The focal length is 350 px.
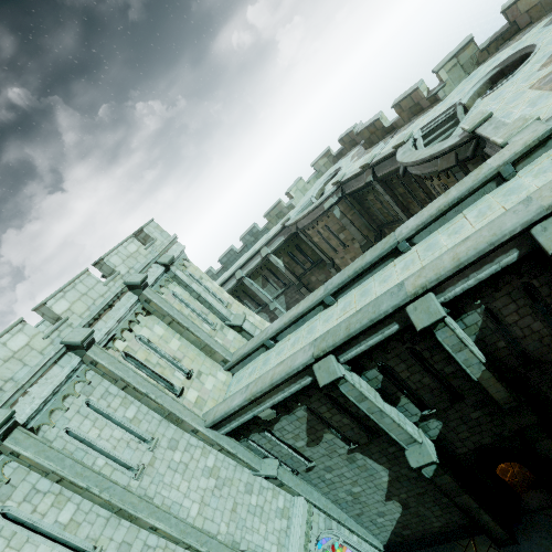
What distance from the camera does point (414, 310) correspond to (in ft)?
28.0

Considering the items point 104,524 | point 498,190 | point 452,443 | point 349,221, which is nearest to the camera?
point 104,524

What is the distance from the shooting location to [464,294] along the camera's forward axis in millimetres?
8570

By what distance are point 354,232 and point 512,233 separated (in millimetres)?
19710

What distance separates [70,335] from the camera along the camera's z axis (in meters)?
11.0

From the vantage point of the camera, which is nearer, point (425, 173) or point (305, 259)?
point (425, 173)

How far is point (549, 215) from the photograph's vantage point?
715cm

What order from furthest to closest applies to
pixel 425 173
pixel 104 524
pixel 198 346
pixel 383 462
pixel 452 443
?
pixel 425 173, pixel 198 346, pixel 383 462, pixel 452 443, pixel 104 524

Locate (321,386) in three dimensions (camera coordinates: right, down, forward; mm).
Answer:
(1317, 3192, 9774)

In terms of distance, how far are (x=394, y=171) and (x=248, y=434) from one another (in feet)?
55.0

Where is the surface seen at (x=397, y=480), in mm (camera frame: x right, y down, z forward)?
(4579, 7699, 12411)

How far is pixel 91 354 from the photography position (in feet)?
36.4

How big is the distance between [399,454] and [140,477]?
855 cm

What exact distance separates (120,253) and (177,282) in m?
2.73

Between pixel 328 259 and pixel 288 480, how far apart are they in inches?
771

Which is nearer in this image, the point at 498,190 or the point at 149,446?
the point at 498,190

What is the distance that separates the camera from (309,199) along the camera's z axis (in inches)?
1226

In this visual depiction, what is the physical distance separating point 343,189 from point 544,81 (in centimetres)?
1450

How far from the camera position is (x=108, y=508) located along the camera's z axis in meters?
9.16

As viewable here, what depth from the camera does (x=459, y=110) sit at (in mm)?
17526

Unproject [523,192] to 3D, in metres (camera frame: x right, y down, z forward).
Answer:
(6.33, -2.09, 8.93)

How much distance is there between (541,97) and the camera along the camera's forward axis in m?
11.3

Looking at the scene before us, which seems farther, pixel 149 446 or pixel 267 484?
pixel 267 484
